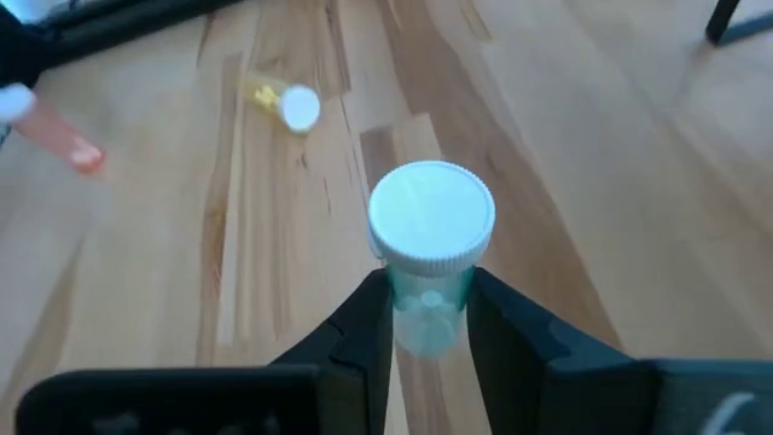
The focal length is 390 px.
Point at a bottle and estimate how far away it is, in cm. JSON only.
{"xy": [33, 119], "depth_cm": 24.8}
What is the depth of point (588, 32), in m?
0.240
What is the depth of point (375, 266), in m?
0.191
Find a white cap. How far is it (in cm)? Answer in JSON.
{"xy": [430, 207], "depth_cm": 8.0}
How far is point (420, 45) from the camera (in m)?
0.273
